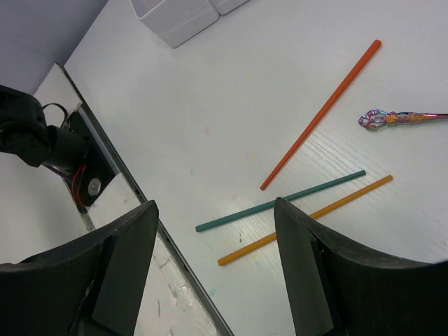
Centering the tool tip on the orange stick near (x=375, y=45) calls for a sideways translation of 15.4 cm right.
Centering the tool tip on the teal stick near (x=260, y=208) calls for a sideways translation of 4.3 cm right.
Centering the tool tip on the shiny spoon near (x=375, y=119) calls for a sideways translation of 14.5 cm right.
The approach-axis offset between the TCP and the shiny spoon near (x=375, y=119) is 11.8 cm.
